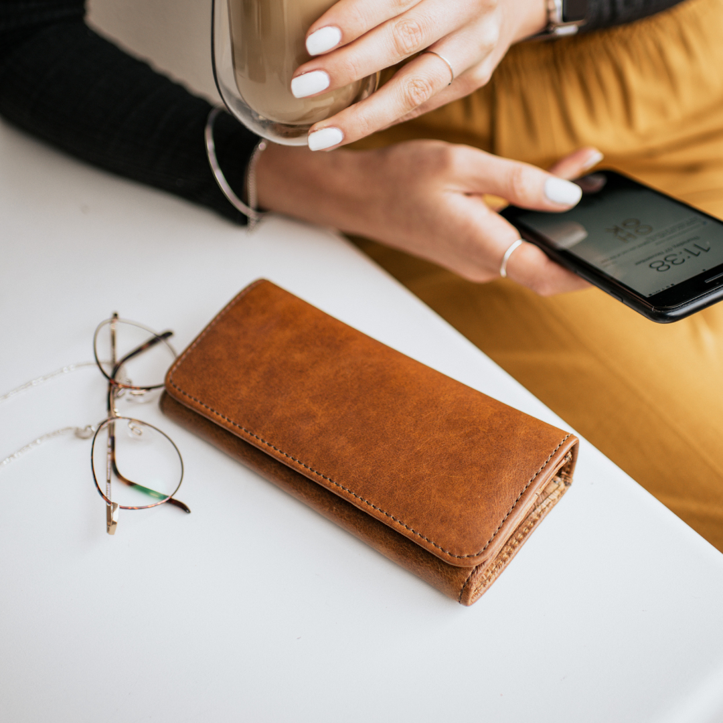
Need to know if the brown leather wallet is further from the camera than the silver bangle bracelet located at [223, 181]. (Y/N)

N

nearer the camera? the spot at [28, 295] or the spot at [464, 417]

The spot at [464, 417], I think.

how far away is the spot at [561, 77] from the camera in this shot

Estimated at 50.8 centimeters.

